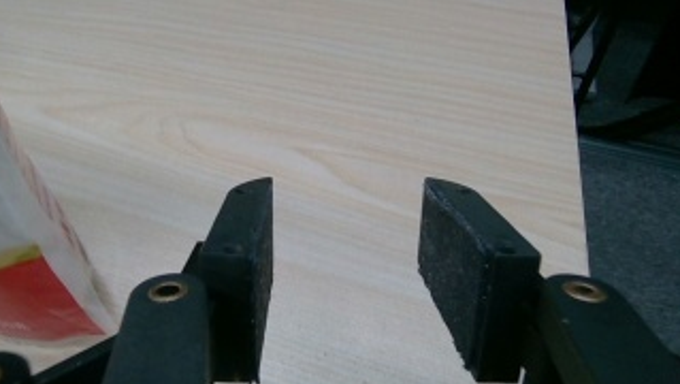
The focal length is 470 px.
Would the spot at pixel 233,99 be more than 10 centimetres from the camera in this shot?

Yes.

What's the distance to the spot at pixel 103,60 from the camera position, in cm?

About 30 centimetres.

Using depth, how far is the spot at pixel 337,5 from the spot at pixel 233,99, in cm?

About 15 centimetres.

Depth of the spot at pixel 467,158 from the viewer, in cm?

About 25 centimetres.

In this photo, does the spot at pixel 329,152 lie less than 51 centimetres from the point the shot was taken from?

Yes.

What distance is the spot at pixel 348,284 from the camera at, in cm?

About 19 centimetres.

